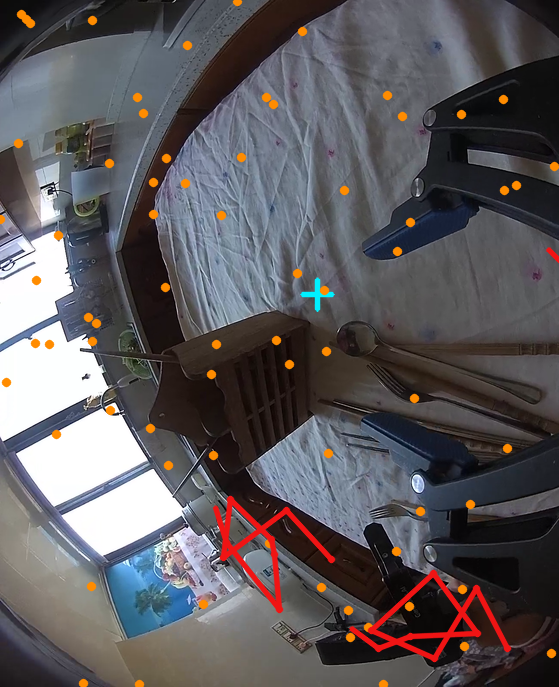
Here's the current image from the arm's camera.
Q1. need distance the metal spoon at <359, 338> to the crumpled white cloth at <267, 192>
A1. 176 millimetres

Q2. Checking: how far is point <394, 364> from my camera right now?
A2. 219 millimetres

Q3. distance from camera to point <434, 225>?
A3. 74 millimetres

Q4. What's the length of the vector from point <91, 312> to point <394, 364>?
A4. 1572 millimetres

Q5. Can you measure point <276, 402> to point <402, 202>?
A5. 230 millimetres

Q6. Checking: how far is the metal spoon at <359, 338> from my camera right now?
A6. 217 millimetres

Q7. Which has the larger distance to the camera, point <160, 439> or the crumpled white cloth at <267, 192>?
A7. point <160, 439>

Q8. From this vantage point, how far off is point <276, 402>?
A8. 286 millimetres

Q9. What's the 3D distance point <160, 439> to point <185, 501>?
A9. 648 millimetres

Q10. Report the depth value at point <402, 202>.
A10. 159 millimetres

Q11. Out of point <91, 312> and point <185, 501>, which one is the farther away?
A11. point <185, 501>

